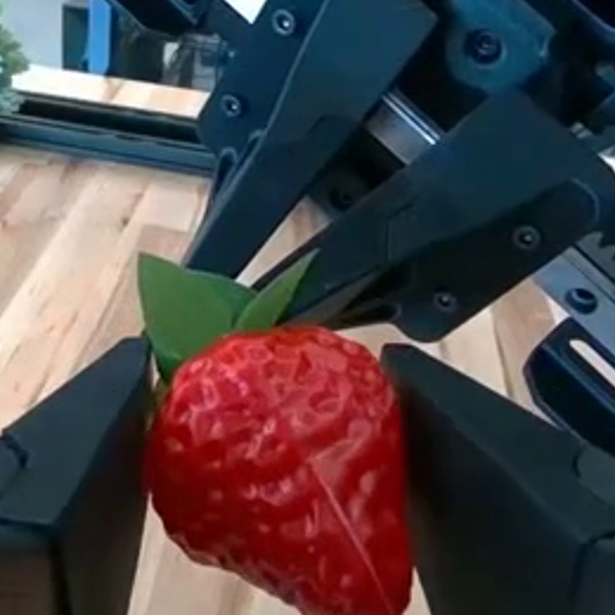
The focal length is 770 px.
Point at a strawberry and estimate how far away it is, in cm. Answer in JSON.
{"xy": [273, 450], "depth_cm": 8.2}
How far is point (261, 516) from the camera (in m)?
0.082
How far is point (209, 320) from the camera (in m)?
0.108
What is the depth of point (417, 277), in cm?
16.0
